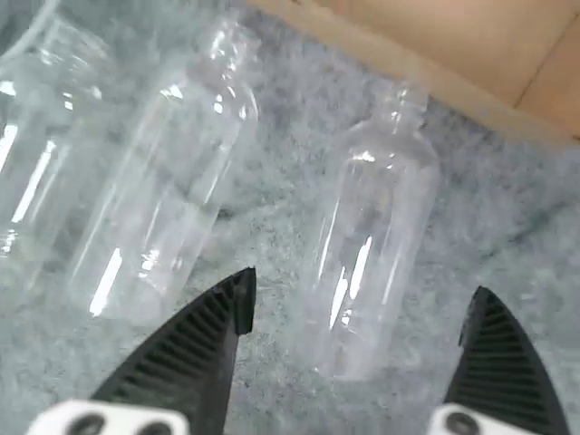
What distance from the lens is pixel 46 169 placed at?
0.577ft

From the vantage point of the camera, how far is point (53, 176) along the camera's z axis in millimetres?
177

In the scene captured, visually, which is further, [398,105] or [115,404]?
[398,105]

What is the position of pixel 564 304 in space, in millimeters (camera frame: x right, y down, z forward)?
(127, 41, 196)

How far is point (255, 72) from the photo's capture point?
167mm

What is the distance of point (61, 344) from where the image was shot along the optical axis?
0.652 feet

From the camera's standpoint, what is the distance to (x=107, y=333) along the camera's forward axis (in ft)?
0.648

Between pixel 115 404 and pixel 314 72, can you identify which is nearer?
pixel 115 404

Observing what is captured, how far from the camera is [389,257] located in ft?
0.621

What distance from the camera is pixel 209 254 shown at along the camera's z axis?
0.187 metres

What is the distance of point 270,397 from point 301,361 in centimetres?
2.6

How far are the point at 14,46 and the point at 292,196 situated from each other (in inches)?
5.02

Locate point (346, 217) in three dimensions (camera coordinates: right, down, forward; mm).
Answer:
(22, 0, 185)

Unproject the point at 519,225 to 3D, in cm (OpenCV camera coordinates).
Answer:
(10.0, 0.3, 18.5)

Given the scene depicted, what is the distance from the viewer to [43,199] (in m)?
0.179

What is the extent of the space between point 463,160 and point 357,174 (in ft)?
0.151

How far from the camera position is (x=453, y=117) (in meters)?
0.173

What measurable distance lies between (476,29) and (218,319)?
0.491ft

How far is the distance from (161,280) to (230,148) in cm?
7.0

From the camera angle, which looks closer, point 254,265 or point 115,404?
point 115,404

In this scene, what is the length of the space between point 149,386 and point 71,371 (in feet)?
0.491
